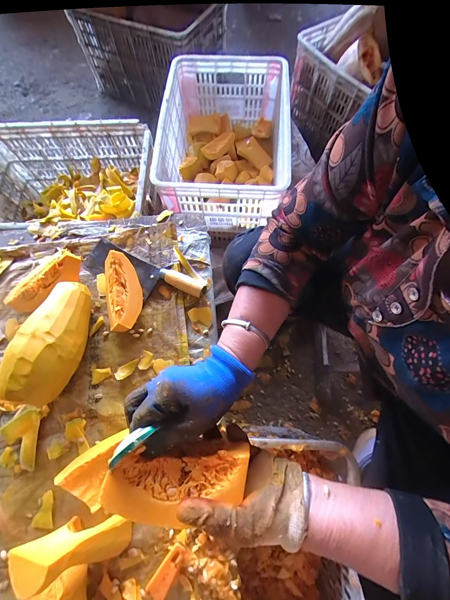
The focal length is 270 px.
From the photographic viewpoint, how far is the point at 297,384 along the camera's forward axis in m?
0.776

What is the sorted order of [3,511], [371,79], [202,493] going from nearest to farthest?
1. [202,493]
2. [3,511]
3. [371,79]

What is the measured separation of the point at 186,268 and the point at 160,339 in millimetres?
159

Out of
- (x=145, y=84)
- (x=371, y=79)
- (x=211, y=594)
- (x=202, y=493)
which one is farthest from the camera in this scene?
(x=145, y=84)

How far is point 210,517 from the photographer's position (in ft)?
0.774

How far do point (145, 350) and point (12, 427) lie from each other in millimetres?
242

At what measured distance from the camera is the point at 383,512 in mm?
256

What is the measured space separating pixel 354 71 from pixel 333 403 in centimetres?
95.5

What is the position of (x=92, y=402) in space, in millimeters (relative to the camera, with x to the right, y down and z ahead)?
(-238, 183, 476)

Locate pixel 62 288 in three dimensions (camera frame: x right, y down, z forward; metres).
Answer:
(-0.295, -0.020, 0.483)

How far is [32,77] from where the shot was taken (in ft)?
3.787

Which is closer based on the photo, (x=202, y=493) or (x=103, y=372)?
(x=202, y=493)

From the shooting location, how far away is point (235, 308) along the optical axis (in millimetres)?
338

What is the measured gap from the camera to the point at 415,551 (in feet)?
0.765

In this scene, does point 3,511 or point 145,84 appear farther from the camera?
point 145,84

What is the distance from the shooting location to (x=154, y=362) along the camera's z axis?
498 mm

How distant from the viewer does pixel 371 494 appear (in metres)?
0.277

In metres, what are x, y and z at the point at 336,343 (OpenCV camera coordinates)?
(0.344, 0.135, 0.816)

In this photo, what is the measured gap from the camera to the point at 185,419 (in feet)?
0.879

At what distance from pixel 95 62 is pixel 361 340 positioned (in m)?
1.313

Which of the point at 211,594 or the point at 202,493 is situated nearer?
the point at 202,493

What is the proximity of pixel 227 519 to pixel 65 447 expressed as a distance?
0.348m

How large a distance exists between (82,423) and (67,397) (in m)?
0.056
